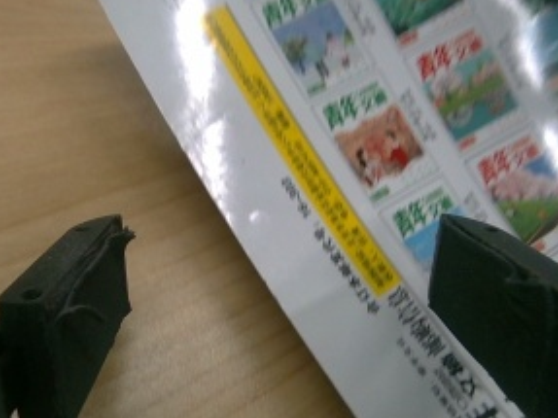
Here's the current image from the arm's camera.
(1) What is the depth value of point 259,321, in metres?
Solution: 0.122 metres
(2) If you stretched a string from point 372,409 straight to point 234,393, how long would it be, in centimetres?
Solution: 3.7 centimetres
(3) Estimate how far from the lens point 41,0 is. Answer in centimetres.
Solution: 17.2 centimetres
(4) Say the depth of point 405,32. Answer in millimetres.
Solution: 143 millimetres
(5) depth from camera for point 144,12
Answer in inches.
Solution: 5.0 inches
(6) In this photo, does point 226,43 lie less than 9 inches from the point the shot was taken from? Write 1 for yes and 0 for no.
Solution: 1
